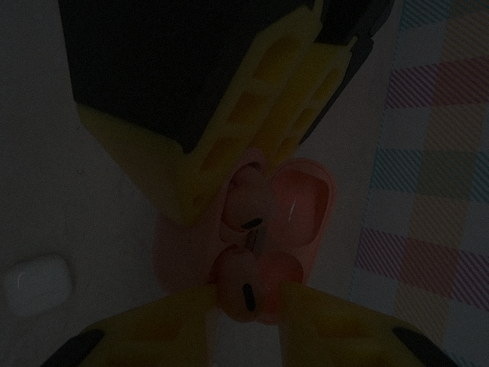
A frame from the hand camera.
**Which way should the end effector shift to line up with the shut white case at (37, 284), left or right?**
left

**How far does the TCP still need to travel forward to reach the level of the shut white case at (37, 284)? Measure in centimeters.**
11.3 cm

